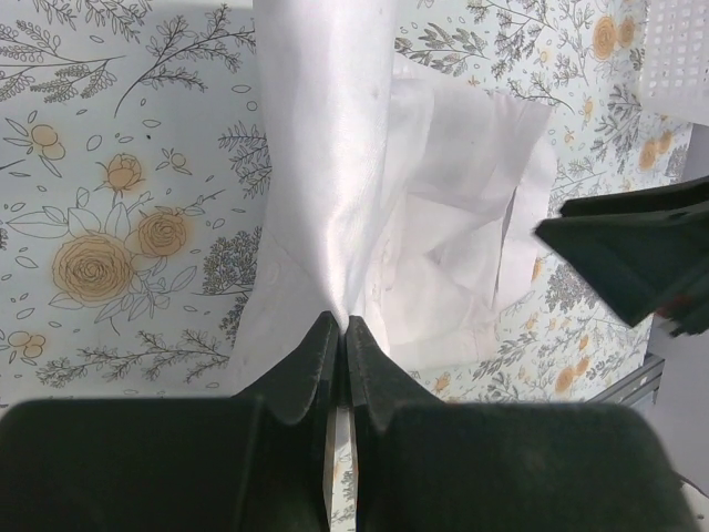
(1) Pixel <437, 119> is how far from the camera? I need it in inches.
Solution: Roughly 13.0 inches.
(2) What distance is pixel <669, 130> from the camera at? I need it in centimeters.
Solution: Pixel <669, 130> sits about 54.6 centimeters away.
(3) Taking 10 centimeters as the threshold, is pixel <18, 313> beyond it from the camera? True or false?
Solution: true
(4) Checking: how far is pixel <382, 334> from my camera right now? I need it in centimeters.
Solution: Close to 35.7 centimeters.
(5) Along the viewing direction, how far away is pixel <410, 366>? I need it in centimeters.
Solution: Looks like 39.6 centimeters.
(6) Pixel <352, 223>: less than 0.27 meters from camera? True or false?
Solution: true
